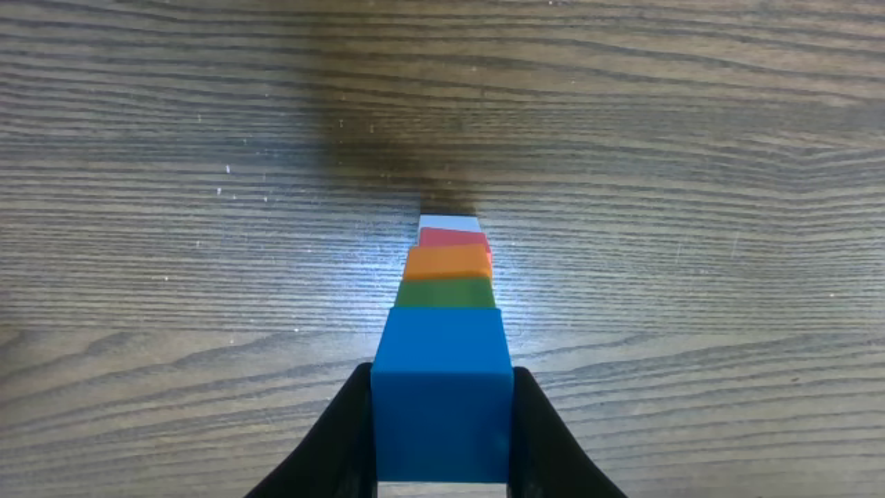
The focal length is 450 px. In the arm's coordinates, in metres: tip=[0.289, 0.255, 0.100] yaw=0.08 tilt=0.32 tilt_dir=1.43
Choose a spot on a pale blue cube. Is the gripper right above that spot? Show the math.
Pale blue cube: pixel (448, 220)
Where the gripper would land: (444, 387)
Gap right in the image ≈ 0.002 m
Gap up in the image ≈ 0.014 m
Image right, in the arm's axes = (cos(yaw), sin(yaw)) = (cos(0.08), sin(0.08)) = (0.997, 0.080)
Image up, in the arm's axes = (-sin(yaw), cos(yaw)) = (-0.080, 0.997)
Move = gap right × image right + gap up × image up = 0.002 × (0.997, 0.080) + 0.014 × (-0.080, 0.997) = (0.001, 0.014) m
New position = tip + move = (0.289, 0.255) + (0.001, 0.014) = (0.290, 0.269) m
Length of the move = √(0.001² + 0.014²) = 0.014 m
Lined up (within 0.02 m)? 0.014 < 0.02, so yes
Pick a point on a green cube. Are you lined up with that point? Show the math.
Green cube: pixel (444, 292)
Where the gripper would land: (444, 387)
Gap right in the image ≈ 0.000 m
Gap up in the image ≈ 0.012 m
Image right, in the arm's axes = (cos(yaw), sin(yaw)) = (cos(0.08), sin(0.08)) = (0.997, 0.080)
Image up, in the arm's axes = (-sin(yaw), cos(yaw)) = (-0.080, 0.997)
Move = gap right × image right + gap up × image up = 0.000 × (0.997, 0.080) + 0.012 × (-0.080, 0.997) = (-0.001, 0.012) m
New position = tip + move = (0.289, 0.255) + (-0.001, 0.012) = (0.288, 0.267) m
Length of the move = √((-0.001)² + 0.012²) = 0.012 m
Lined up (within 0.02 m)? 0.012 < 0.02, so yes
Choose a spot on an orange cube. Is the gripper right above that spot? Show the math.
Orange cube: pixel (447, 260)
Where the gripper would land: (444, 387)
Gap right in the image ≈ 0.001 m
Gap up in the image ≈ 0.013 m
Image right, in the arm's axes = (cos(yaw), sin(yaw)) = (cos(0.08), sin(0.08)) = (0.997, 0.080)
Image up, in the arm's axes = (-sin(yaw), cos(yaw)) = (-0.080, 0.997)
Move = gap right × image right + gap up × image up = 0.001 × (0.997, 0.080) + 0.013 × (-0.080, 0.997) = (0.000, 0.013) m
New position = tip + move = (0.289, 0.255) + (0.000, 0.013) = (0.289, 0.268) m
Length of the move = √(0.000² + 0.013²) = 0.013 m
Lined up (within 0.02 m)? 0.013 < 0.02, so yes
